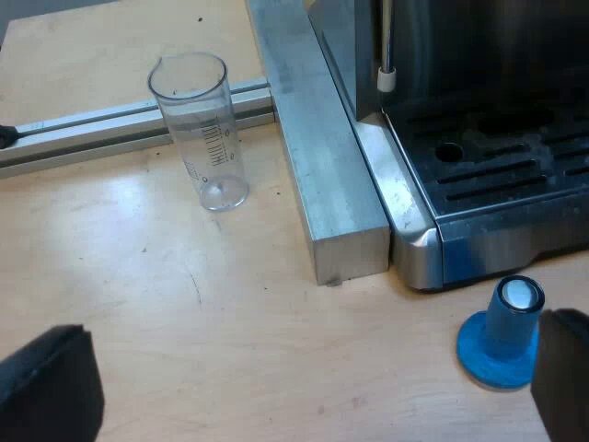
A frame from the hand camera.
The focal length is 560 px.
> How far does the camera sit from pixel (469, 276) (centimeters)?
~36.2 centimeters
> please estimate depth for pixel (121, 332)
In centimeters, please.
~38.3 centimeters
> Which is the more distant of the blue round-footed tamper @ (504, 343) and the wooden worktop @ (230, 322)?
The wooden worktop
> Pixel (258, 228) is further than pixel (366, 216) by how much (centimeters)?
~7.1 centimeters
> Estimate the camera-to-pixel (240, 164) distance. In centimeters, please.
~42.9 centimeters
